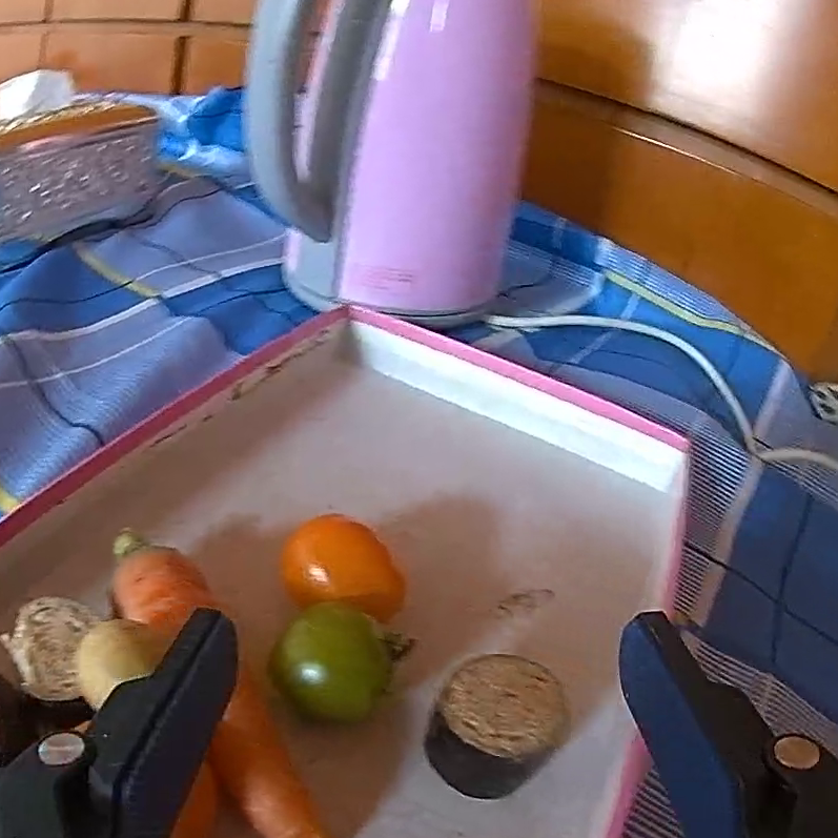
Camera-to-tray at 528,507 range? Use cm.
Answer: Somewhere near 27.0 cm.
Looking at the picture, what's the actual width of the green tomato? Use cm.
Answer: Maybe 3.1 cm.
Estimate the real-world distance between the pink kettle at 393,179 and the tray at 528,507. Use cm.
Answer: ~19.0 cm
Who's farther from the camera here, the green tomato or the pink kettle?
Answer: The pink kettle, it's more distant.
